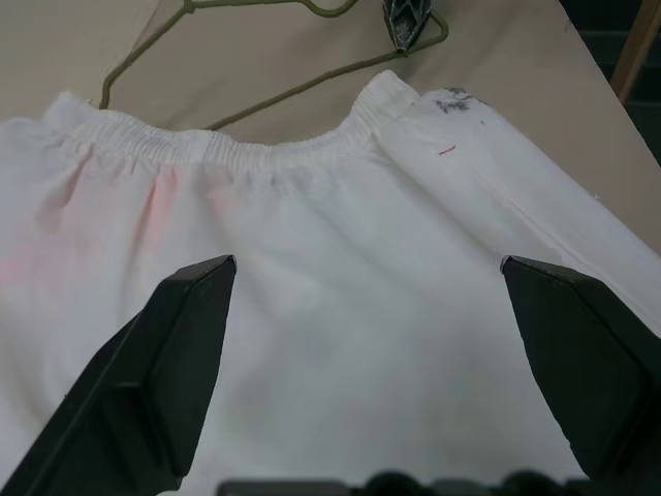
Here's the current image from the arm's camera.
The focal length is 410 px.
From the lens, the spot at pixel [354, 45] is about 32 centimeters away.
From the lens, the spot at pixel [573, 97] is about 24 centimeters away.
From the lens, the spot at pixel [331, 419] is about 15 centimeters away.
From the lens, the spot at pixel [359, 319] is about 17 centimeters away.
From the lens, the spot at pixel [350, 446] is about 15 centimeters away.
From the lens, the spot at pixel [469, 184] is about 19 centimeters away.
